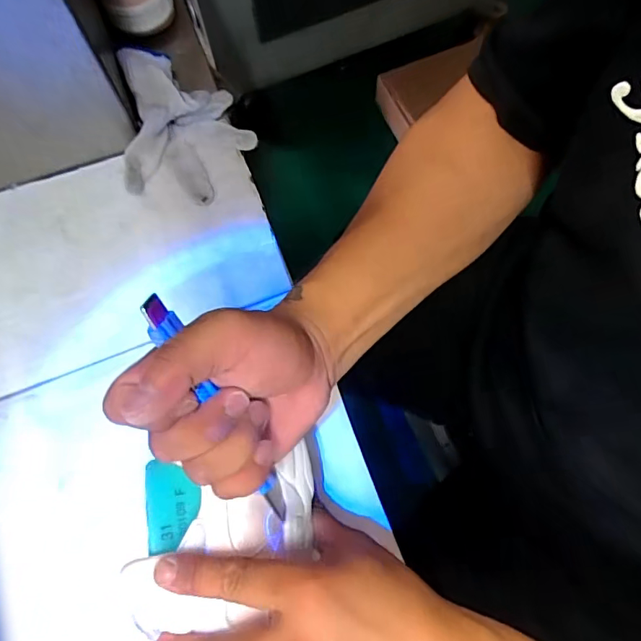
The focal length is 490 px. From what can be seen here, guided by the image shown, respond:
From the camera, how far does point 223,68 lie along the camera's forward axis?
3.914 feet

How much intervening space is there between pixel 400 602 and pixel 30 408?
327 millimetres

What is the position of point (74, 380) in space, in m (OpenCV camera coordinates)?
(-0.208, 0.051, 0.410)

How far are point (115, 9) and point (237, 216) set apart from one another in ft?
0.837

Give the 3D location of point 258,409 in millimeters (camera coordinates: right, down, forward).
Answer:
(-34, 49, 268)

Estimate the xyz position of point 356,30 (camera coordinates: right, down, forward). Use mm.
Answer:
(92, -744, 1246)

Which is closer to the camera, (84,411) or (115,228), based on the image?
(84,411)

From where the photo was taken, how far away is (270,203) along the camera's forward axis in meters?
1.243

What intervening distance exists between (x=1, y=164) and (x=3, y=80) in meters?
0.093

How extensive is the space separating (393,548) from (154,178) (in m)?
0.386

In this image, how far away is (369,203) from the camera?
324 millimetres

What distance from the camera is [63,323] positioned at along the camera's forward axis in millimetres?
425

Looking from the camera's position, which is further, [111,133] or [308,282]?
[111,133]

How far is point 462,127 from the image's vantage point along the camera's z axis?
32.1cm

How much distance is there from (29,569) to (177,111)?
41.1cm

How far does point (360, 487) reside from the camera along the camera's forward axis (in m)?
0.382

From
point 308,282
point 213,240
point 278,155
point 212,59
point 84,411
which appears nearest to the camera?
point 308,282

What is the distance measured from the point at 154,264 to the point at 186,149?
0.392 ft

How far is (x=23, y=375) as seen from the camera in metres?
0.410

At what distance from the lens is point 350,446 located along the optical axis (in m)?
0.392

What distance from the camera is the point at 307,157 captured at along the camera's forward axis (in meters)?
1.290

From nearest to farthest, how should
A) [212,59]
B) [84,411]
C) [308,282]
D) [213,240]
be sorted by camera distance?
1. [308,282]
2. [84,411]
3. [213,240]
4. [212,59]

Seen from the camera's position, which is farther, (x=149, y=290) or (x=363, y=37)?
(x=363, y=37)
